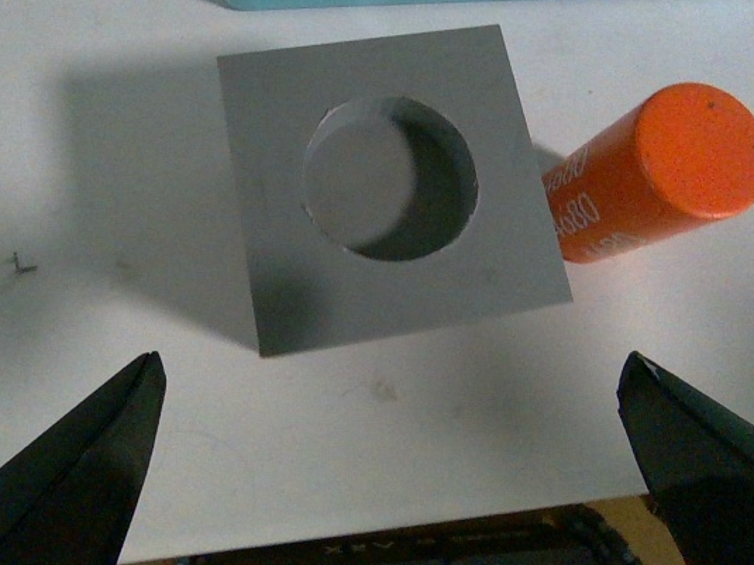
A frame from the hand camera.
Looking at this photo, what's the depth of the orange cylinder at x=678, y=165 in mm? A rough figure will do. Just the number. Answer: 162
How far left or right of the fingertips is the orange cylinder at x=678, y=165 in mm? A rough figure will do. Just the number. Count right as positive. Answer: 92
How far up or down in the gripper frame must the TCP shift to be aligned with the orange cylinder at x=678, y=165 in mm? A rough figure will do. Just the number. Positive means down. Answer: -7
